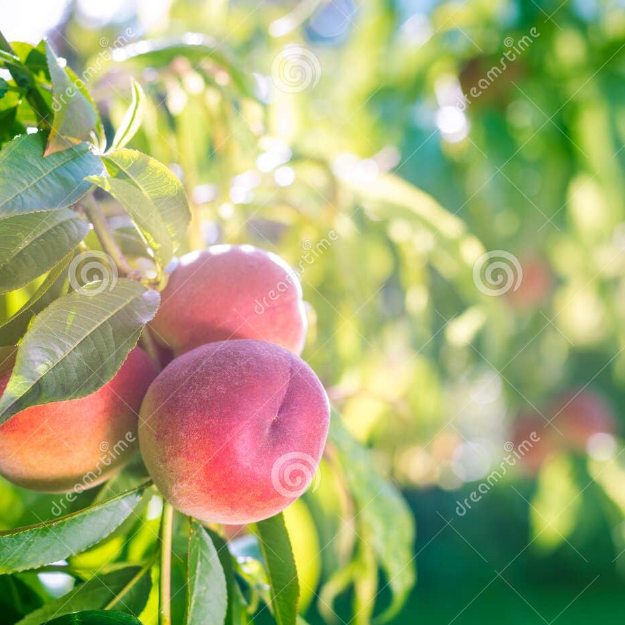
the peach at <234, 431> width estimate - 2.8 in.
